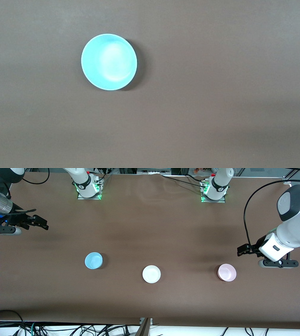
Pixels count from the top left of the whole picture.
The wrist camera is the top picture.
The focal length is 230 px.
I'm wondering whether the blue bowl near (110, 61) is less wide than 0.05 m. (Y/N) N
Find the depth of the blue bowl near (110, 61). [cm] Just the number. 52.4
